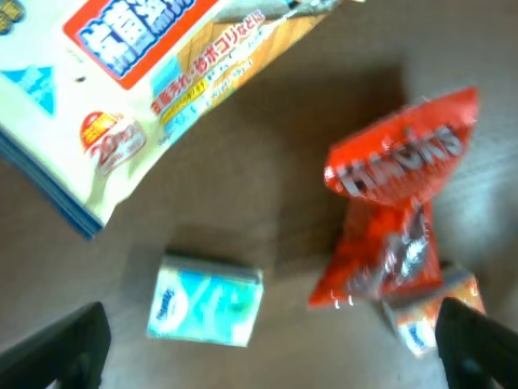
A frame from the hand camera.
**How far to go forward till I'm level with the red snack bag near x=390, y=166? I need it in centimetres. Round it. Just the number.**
13

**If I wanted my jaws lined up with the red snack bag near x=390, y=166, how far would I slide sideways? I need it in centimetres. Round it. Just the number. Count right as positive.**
+7

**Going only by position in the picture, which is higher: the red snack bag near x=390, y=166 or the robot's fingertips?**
the red snack bag near x=390, y=166

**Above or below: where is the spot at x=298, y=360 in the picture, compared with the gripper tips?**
below

